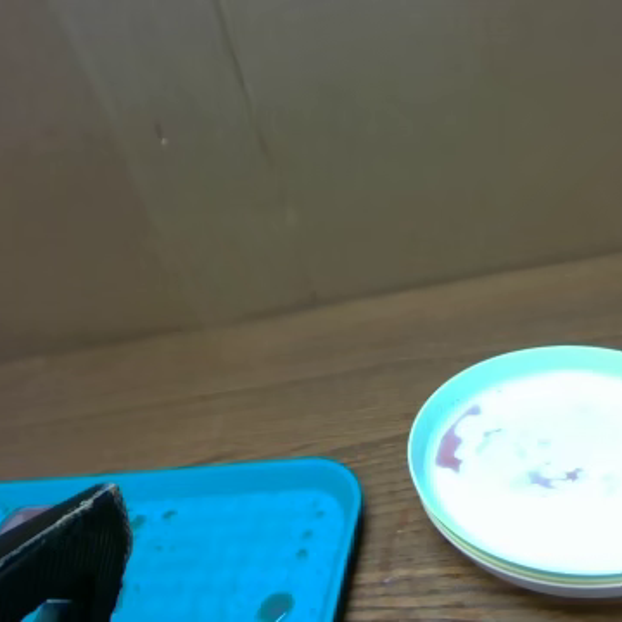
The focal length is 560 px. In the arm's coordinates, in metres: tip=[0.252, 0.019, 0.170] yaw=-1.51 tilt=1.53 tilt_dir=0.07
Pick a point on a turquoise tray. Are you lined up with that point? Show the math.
Turquoise tray: at (244, 527)
Going straight down, the gripper lands: below the image
Error right in the image ≈ -0.141 m
Error up in the image ≈ 0.186 m
Image right, in the arm's axes = (cos(yaw), sin(yaw)) = (cos(-1.51), sin(-1.51)) = (0.061, -0.998)
Image up, in the arm's axes = (-sin(yaw), cos(yaw)) = (0.998, 0.061)
Move = error right · image right + error up · image up = -0.141 · (0.061, -0.998) + 0.186 · (0.998, 0.061) = (0.177, 0.152) m
Goal = tip + move = (0.252, 0.019) + (0.177, 0.152) = (0.429, 0.171) m
Distance to move = √(0.177² + 0.152²) = 0.233 m
Lined up (within 0.02 m)? 0.233 ≥ 0.02, so no
